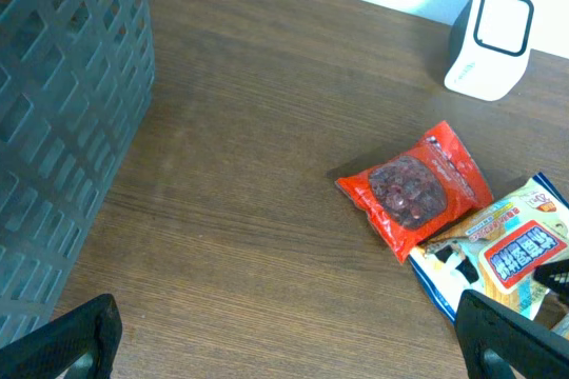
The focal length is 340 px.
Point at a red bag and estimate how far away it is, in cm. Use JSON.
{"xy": [414, 193], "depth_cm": 38.1}
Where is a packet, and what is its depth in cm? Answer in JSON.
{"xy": [527, 232], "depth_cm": 38.3}
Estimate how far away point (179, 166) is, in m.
0.387
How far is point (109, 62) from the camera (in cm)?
26.2
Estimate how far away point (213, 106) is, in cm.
42.5
